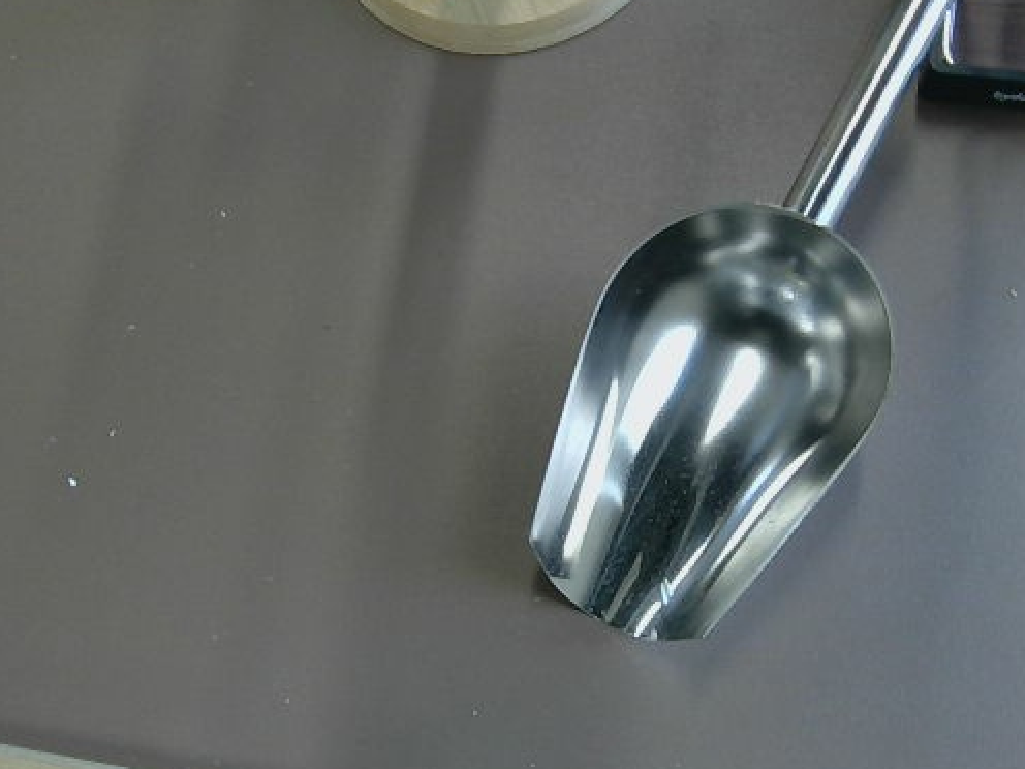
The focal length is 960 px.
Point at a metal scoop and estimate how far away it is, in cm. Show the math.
Location: (730, 377)
Edges: (676, 223), (886, 380)
Span in pixels = √((886 - 676)² + (380 - 223)²) = 262 px
Real span ≈ 8.5 cm
Depth = focal length × real span / span in pixels = 960 × 8.5 / 262 = 31.1 cm
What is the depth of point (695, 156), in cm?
36.8
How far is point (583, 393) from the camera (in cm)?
31.9
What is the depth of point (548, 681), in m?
0.333
